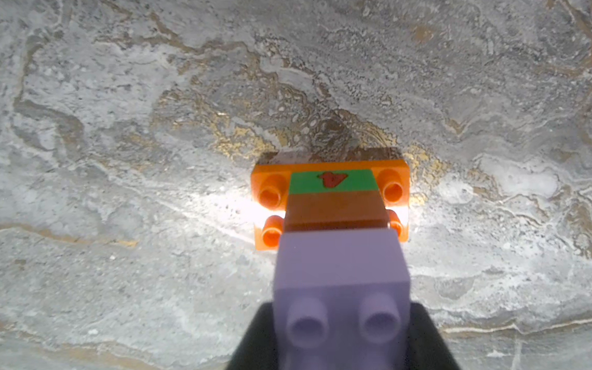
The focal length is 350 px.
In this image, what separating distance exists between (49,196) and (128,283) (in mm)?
46

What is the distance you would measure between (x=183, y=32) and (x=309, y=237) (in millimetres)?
87

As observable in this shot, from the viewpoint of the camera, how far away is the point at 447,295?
163 millimetres

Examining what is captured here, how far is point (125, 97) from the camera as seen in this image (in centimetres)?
14.0

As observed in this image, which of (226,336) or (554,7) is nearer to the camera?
(554,7)

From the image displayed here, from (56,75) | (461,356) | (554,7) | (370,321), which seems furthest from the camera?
(461,356)

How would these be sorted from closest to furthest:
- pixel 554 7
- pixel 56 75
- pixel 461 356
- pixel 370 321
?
pixel 370 321, pixel 554 7, pixel 56 75, pixel 461 356

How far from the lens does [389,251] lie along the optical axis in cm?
8.6

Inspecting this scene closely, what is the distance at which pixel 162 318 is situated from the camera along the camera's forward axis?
0.579 feet

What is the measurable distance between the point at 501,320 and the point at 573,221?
2.19 inches

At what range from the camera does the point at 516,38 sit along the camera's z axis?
11.9cm

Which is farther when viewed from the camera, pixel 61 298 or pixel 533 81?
pixel 61 298

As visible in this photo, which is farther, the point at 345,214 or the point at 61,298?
the point at 61,298

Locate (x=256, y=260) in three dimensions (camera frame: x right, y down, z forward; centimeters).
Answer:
(-1.6, 2.9, 16.3)

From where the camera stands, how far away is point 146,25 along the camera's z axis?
129 mm

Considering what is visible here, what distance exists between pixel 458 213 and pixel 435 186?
0.016 meters

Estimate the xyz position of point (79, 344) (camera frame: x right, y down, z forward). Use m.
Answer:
(-0.095, 0.065, 0.184)

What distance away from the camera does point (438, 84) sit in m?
0.128

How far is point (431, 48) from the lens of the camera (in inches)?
4.85

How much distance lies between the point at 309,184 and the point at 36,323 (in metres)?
0.142

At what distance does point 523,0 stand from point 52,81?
0.593 feet

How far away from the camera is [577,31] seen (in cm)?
11.6

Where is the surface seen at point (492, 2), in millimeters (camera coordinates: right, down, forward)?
(74, -64, 115)
